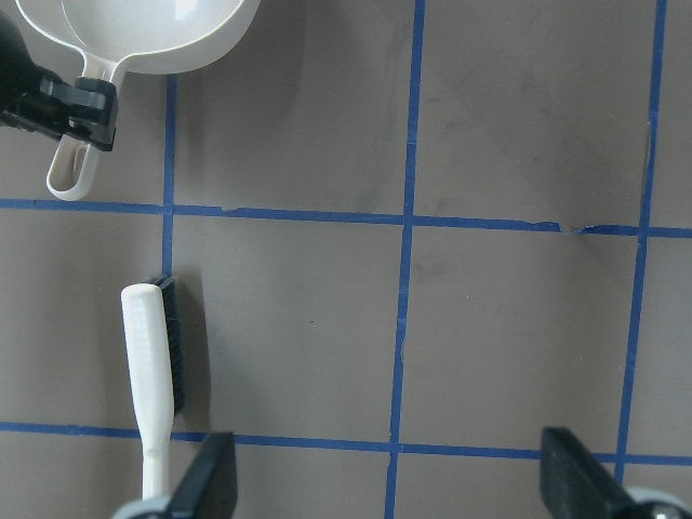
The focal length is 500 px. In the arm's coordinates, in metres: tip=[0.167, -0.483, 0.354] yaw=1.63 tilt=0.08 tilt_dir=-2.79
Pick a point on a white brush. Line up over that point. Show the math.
White brush: at (143, 302)
Going straight down, the gripper lands at: (369, 309)
Offset right in the picture: about -0.209 m
Offset up in the picture: about 0.017 m
Picture right, in the arm's axes = (cos(yaw), sin(yaw)) = (cos(1.63), sin(1.63)) = (-0.059, 0.998)
Picture up, in the arm's axes = (-sin(yaw), cos(yaw)) = (-0.998, -0.059)
Move = offset right * picture right + offset up * picture up = -0.209 * (-0.059, 0.998) + 0.017 * (-0.998, -0.059) = (-0.005, -0.210) m
Target = tip + move = (0.167, -0.483) + (-0.005, -0.210) = (0.162, -0.693) m
Distance to move = sqrt((-0.005)^2 + (-0.210)^2) = 0.210 m
Already lined up (within 0.02 m)? 0.210 >= 0.02, so no
